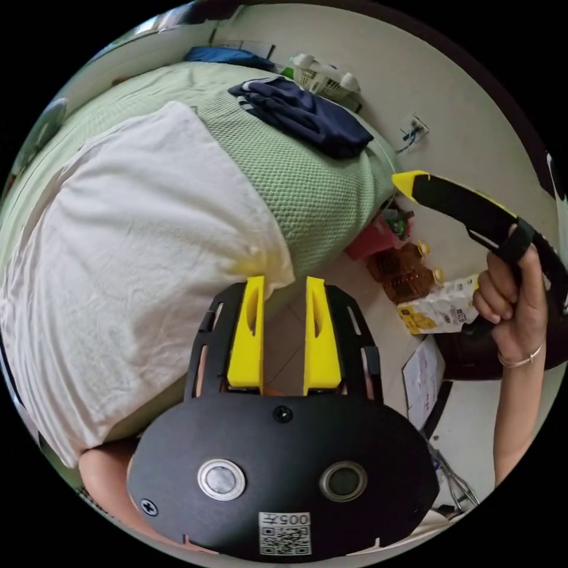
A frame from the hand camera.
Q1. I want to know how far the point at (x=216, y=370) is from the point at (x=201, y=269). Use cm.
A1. 9.8 cm

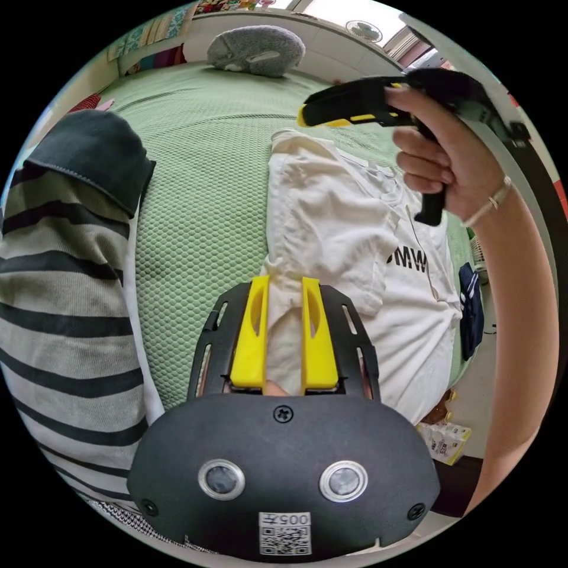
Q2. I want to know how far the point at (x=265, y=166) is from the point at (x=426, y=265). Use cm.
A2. 38.2 cm

